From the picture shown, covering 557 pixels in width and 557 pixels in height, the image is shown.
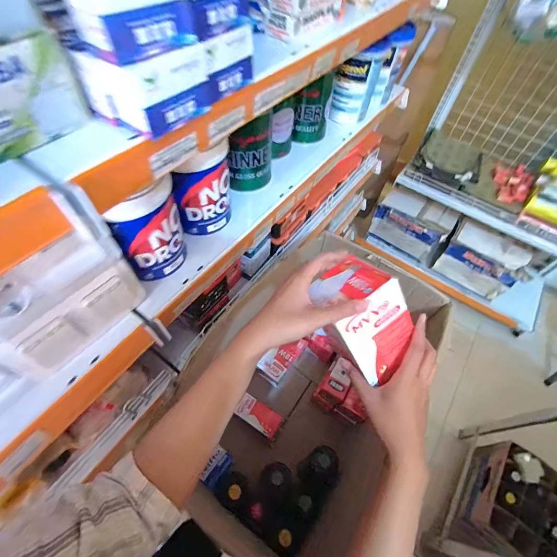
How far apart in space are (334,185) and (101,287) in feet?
2.17

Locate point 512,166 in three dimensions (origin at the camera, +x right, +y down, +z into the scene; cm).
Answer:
(117.7, -56.0, 153.3)

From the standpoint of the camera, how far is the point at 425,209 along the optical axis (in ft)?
5.26

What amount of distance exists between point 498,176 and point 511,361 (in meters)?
0.98

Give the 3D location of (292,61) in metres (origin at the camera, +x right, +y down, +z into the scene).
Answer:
(0.017, -0.259, 0.366)

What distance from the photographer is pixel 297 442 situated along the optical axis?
0.85 meters

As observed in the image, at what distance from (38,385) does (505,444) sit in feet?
4.30

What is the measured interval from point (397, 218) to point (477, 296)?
609 millimetres

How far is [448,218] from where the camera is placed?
62.02 inches

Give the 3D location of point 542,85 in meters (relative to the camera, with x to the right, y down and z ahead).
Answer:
(1.144, -0.835, 1.324)

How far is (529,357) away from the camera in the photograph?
5.369 feet

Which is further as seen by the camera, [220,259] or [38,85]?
[220,259]

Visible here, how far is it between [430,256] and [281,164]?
134.4 centimetres

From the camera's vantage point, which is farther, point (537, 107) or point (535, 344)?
point (535, 344)

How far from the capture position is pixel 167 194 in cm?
36.4

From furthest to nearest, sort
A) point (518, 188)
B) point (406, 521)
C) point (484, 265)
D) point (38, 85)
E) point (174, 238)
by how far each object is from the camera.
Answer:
1. point (484, 265)
2. point (518, 188)
3. point (174, 238)
4. point (406, 521)
5. point (38, 85)

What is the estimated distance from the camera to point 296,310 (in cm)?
30.4

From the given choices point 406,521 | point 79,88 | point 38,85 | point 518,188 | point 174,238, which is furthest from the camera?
point 518,188

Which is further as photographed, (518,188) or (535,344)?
(535,344)

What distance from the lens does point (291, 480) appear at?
0.66 meters

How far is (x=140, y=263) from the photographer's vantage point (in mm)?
396

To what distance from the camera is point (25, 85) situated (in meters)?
0.21

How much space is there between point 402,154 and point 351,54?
1.57m
